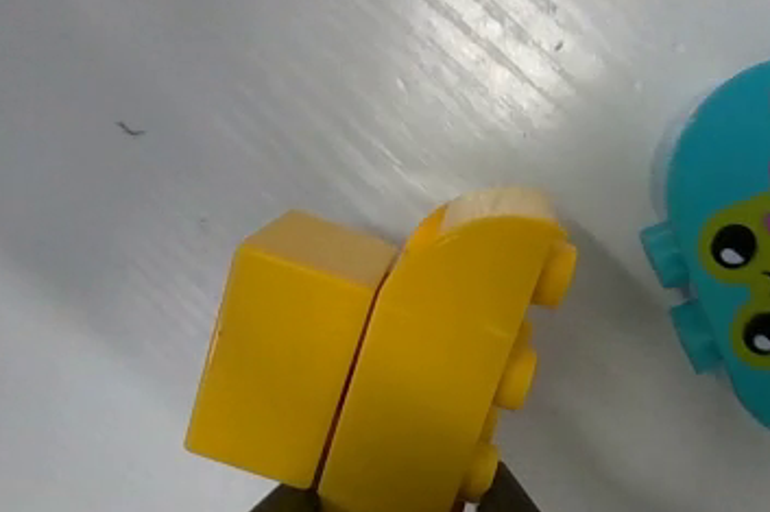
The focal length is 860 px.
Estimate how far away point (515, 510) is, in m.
0.115
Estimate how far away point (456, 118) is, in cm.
16.6
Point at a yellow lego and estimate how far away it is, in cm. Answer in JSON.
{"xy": [304, 277], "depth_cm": 11.0}
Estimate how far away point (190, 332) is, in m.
0.186
